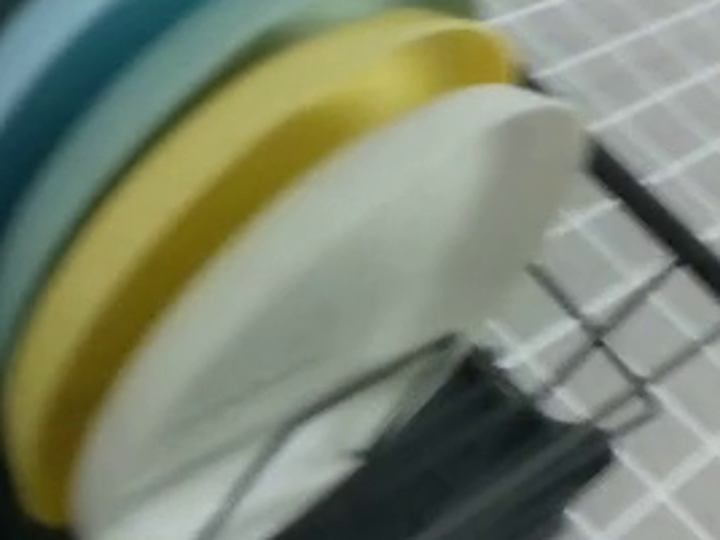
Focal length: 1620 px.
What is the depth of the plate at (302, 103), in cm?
40.9
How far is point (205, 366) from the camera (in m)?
0.370
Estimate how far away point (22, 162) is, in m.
0.409
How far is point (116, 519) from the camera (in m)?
0.411
